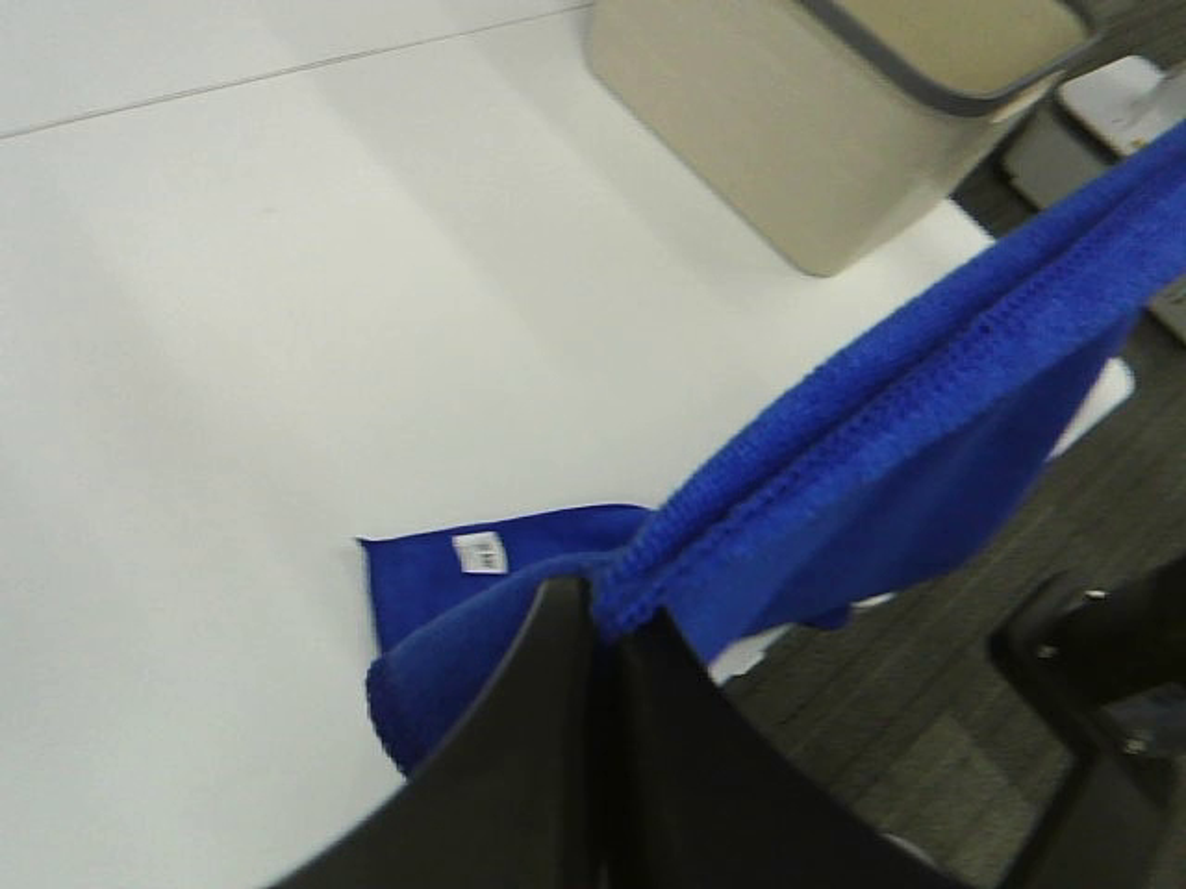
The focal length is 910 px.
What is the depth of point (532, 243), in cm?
69.5
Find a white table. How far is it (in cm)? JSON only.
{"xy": [241, 332], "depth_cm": 59.2}
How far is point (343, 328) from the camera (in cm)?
61.3
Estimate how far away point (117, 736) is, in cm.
46.0
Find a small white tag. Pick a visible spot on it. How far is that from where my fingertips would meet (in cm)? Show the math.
Where the fingertips would meet: pixel (588, 644), depth ~ 12.1 cm
Small white tag: pixel (479, 552), depth ~ 55.1 cm
Forward = object depth - fingertip depth = 55.1 - 12.1 = 43.0 cm
Right of the fingertips ~ -6.6 cm
Down from the fingertips ~ 5.8 cm
Distance = sqrt(forward**2 + right**2 + down**2) = sqrt(43.0**2 + (-6.6)**2 + 5.8**2) = 43.9 cm
